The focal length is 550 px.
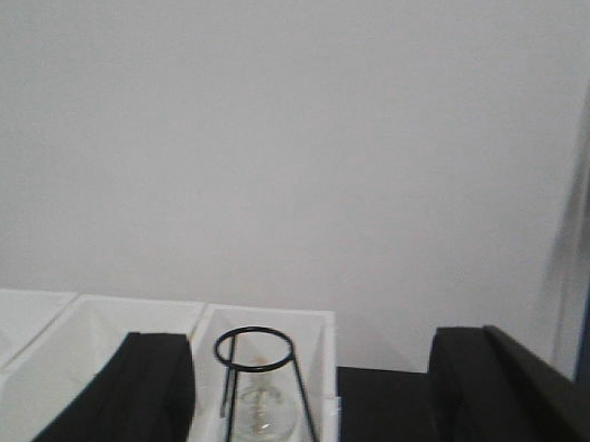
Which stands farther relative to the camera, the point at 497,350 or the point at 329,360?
the point at 329,360

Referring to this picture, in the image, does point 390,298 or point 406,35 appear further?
point 390,298

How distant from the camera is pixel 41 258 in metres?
0.76

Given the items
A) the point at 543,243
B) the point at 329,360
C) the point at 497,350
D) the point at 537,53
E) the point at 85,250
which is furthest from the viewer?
the point at 85,250

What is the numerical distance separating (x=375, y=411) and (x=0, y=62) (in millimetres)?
617

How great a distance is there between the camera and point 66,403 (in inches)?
25.21

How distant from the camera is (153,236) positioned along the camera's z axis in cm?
73.3

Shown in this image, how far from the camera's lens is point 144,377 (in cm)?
9.9

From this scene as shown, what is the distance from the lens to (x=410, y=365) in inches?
29.82

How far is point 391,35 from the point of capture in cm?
63.9

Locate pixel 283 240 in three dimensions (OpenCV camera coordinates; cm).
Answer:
(-1.4, 2.6, 72.1)

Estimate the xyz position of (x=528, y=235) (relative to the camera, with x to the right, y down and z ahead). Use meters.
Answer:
(0.293, 0.018, 0.692)

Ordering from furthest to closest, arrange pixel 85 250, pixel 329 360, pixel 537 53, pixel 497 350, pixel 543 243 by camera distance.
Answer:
pixel 85 250 > pixel 543 243 > pixel 537 53 > pixel 329 360 > pixel 497 350

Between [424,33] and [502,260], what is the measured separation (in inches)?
11.77

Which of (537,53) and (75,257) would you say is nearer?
(537,53)

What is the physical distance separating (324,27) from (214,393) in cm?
44.0

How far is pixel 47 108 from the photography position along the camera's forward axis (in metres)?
0.69

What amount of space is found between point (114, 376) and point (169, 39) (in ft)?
2.04

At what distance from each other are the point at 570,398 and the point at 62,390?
0.64m

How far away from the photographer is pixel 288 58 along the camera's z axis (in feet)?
2.15

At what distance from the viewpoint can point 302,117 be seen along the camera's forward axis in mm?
674

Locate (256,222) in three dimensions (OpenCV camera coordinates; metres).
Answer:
(-0.049, 0.002, 0.716)

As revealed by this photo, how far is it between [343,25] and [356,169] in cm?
17.0
